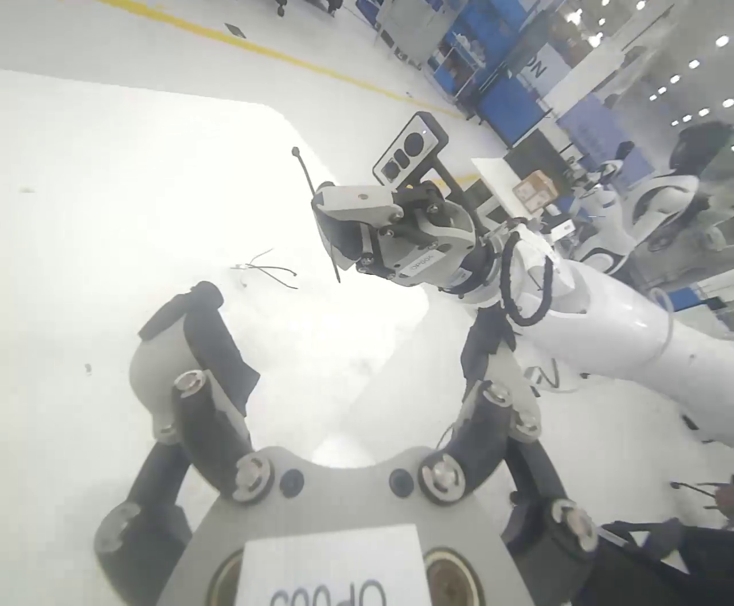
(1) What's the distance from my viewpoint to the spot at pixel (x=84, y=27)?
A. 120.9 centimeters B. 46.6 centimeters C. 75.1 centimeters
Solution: A
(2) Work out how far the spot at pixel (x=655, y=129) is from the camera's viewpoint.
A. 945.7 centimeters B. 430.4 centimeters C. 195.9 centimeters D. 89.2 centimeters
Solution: B
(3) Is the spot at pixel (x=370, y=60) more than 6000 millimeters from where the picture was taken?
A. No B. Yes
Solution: A
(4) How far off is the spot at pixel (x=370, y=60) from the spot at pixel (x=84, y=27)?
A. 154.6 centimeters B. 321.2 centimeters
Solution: B
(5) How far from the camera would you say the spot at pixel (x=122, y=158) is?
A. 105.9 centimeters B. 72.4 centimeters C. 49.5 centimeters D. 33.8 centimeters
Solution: D
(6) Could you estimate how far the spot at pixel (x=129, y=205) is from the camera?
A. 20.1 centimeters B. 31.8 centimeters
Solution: B
